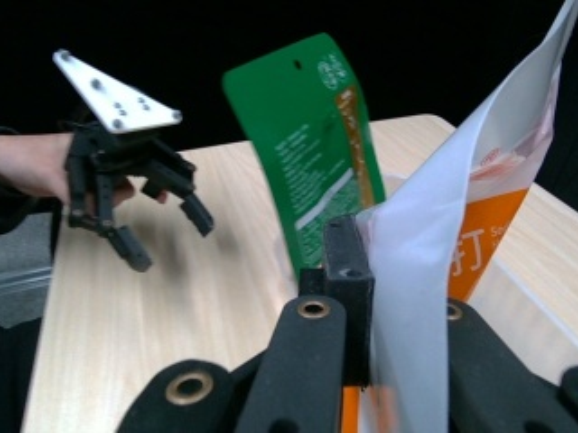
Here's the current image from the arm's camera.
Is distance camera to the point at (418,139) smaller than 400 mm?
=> No.
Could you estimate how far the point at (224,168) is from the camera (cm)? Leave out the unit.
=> 56.4
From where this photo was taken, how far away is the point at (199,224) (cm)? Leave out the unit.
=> 38.4
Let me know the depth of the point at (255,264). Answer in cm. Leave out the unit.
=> 41.5
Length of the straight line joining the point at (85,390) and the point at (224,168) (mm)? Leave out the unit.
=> 329
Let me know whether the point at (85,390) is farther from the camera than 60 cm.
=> No.
